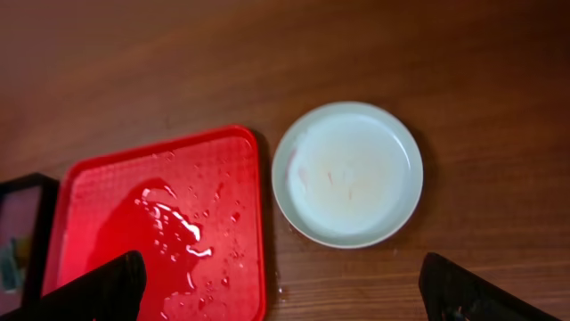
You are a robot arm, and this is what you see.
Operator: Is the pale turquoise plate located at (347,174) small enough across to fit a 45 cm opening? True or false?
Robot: True.
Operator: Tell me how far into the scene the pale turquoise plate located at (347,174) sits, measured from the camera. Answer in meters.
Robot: 0.378 m.
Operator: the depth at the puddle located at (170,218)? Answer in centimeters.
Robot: 44.9 cm.
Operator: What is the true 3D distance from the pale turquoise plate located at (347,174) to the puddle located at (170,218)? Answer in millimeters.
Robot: 279 mm.
